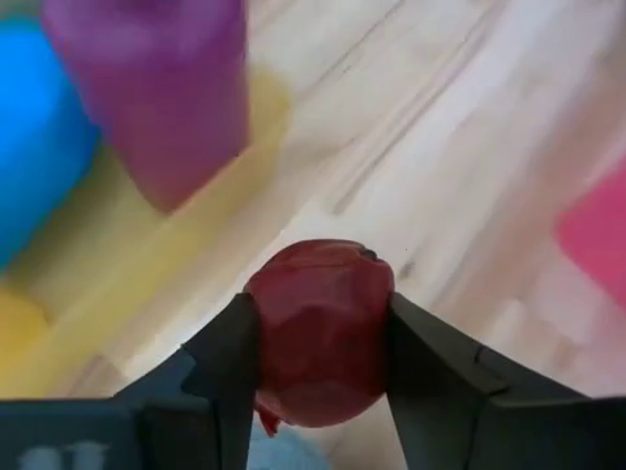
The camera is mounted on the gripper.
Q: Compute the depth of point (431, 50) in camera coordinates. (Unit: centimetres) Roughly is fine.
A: Around 32 centimetres
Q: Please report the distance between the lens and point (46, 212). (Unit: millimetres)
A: Around 213 millimetres
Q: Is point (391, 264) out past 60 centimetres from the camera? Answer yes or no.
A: No
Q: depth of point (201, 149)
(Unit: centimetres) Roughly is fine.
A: Around 18 centimetres
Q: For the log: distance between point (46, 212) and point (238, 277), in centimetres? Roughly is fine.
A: Around 11 centimetres
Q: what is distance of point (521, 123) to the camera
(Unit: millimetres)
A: Around 302 millimetres
